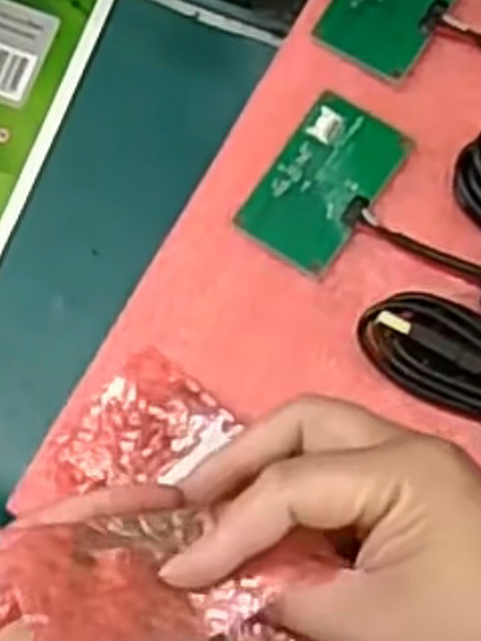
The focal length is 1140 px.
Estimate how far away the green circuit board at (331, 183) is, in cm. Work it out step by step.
Edges: (372, 115), (273, 253)
Physical span ≈ 7.1 cm
Span in pixels = sqrt((372 - 273)^2 + (253 - 115)^2) = 170 px
Distance = focal length * physical span / span in pixels = 1140 * 7.1 / 170 = 47.6 cm
